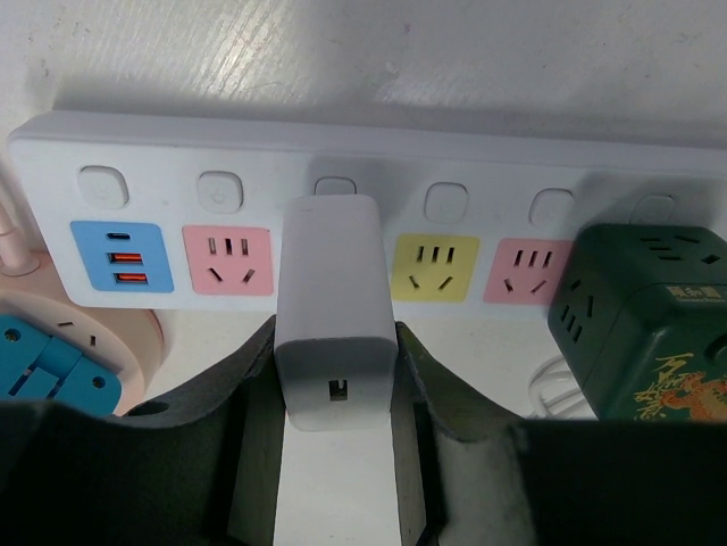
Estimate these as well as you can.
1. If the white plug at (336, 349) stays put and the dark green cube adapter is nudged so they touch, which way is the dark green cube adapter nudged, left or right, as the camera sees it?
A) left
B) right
A
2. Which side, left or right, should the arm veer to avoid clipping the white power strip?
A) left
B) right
B
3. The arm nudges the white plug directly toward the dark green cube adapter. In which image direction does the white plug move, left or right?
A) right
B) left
A
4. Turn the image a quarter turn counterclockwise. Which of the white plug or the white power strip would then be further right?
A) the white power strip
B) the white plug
B
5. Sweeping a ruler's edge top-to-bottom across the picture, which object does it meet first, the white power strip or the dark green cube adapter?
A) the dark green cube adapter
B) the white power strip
B
